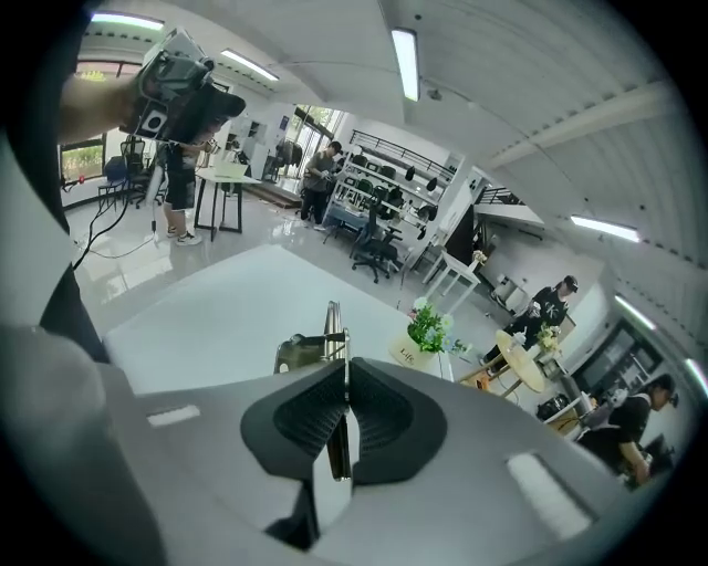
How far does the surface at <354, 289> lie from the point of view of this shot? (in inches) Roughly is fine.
25 in
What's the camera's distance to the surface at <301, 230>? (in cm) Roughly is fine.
297 cm
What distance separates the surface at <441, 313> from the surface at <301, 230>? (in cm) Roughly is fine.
283 cm
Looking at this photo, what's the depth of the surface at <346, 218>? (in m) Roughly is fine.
2.49 m
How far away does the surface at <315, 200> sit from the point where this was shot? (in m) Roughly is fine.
3.28 m
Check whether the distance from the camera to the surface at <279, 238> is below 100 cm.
no
